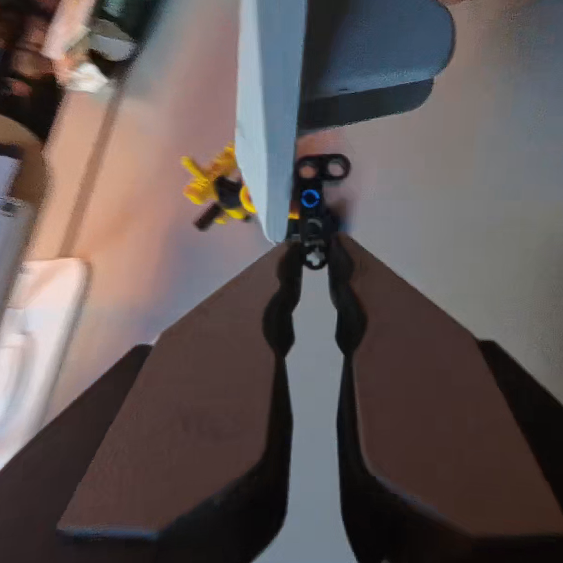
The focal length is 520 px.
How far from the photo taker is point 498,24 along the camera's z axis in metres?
0.200

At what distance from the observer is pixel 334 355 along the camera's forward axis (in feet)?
0.672

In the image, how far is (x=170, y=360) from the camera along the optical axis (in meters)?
0.093

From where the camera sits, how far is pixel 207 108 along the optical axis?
36.5 centimetres

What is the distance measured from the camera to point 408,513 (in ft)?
0.214

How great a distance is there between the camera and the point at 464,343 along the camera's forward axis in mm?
92

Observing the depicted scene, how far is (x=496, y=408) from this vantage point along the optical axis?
0.079m

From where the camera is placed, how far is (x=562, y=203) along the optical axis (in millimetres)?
156
